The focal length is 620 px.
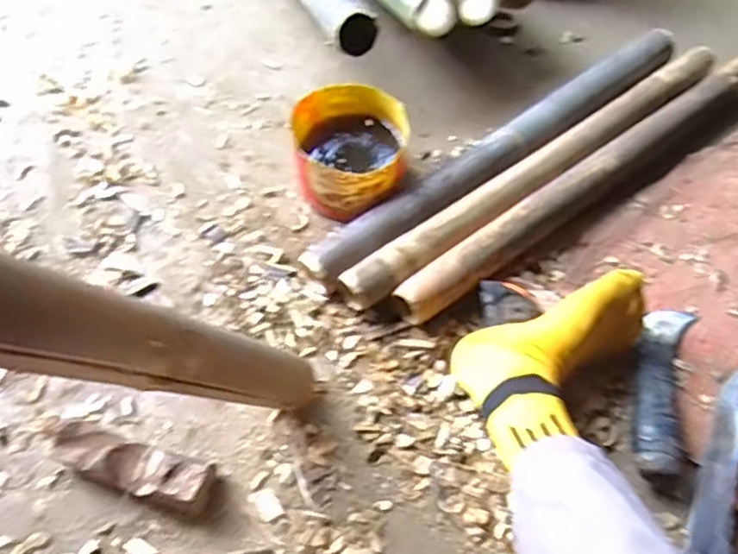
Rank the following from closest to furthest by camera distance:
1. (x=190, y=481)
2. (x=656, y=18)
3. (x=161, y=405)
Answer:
(x=190, y=481)
(x=161, y=405)
(x=656, y=18)

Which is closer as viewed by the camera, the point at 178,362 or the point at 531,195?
the point at 178,362

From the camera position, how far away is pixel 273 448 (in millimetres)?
627

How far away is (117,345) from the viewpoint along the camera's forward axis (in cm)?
37.0

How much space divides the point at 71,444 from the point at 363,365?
11.77 inches

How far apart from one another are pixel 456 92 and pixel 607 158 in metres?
0.306

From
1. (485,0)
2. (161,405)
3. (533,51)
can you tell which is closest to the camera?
(161,405)

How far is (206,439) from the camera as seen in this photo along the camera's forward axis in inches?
25.02

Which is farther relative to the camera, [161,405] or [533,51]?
[533,51]

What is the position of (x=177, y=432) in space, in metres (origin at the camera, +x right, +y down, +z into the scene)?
(-0.198, 0.161, 0.639)

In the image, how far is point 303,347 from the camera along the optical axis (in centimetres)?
68.3

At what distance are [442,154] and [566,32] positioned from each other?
1.020 ft

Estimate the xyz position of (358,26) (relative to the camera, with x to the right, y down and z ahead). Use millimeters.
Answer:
(-13, -308, 760)

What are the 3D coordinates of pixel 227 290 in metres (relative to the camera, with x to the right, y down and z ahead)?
(-0.166, 0.016, 0.725)

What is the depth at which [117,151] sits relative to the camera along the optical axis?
0.836 metres

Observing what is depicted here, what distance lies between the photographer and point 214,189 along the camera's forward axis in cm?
79.9

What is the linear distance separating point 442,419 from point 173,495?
0.880 feet

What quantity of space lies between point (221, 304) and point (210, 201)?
15.0 centimetres

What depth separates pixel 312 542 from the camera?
575 mm

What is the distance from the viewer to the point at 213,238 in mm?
762

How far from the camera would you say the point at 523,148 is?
29.94 inches

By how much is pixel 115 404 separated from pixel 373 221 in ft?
1.126

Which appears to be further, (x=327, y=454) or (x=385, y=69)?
(x=385, y=69)
